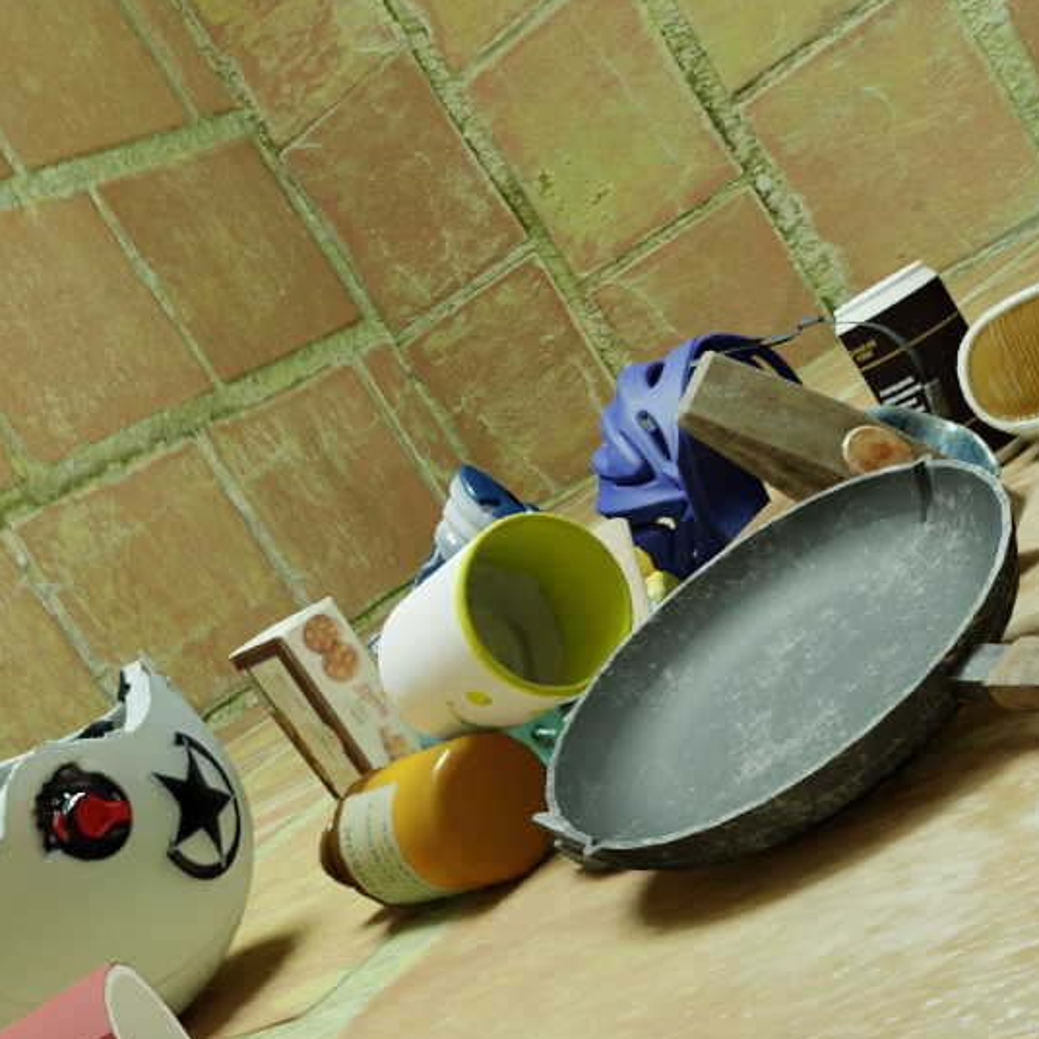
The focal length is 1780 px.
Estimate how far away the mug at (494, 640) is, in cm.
80.1
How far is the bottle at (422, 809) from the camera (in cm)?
84.0
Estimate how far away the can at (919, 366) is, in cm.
108.6
